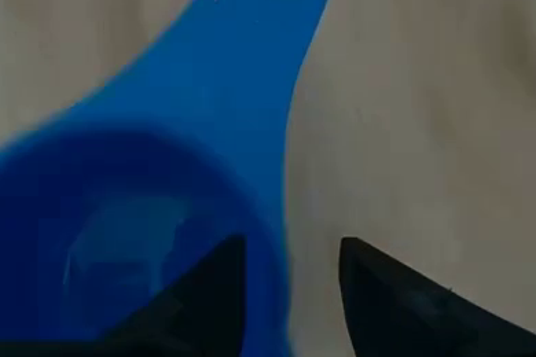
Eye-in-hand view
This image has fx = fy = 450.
**Left or right: which way must the jaws travel to line up with the mid-blue round measuring cup at (95, 208)?
(A) right
(B) left**
B

**Give the along-axis distance from the fingertip plane to the mid-blue round measuring cup at (95, 208).**
26 mm

**From the hand camera, give the mid-blue round measuring cup at (95, 208)'s vertical offset from the gripper centerline.**
3 mm up

